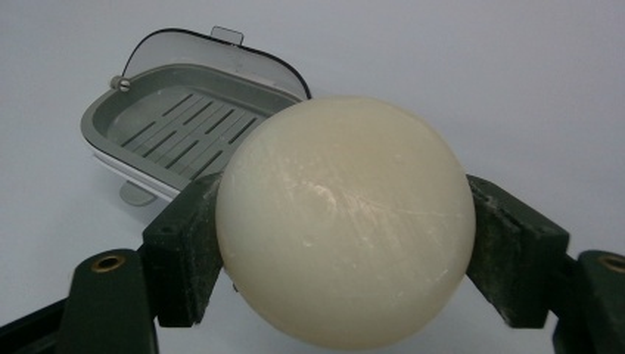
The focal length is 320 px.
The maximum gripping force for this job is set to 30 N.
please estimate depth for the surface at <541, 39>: 225 mm
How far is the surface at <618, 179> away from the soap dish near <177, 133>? 242 mm
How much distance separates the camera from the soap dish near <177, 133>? 181 mm
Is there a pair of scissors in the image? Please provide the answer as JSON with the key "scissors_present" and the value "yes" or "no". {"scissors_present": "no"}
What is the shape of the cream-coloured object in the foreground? The cream-coloured object in the foreground is round, like a ball.
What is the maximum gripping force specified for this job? The maximum gripping force specified for this job is 30 N.
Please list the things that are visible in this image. The image shows a pale round object, a grey and white dish with a clear lid, and the dark jaws of a gripper on a plain light surface.
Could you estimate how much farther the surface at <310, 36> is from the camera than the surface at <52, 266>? 70 mm
